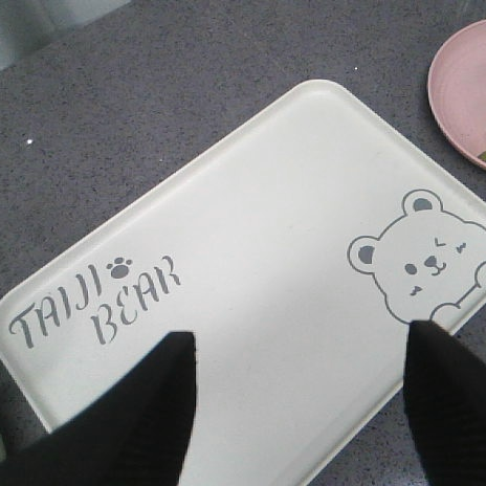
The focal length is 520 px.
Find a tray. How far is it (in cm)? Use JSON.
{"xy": [294, 246], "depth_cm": 43.6}
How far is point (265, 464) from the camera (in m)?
0.366
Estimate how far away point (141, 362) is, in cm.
10.0
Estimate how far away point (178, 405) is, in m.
0.104
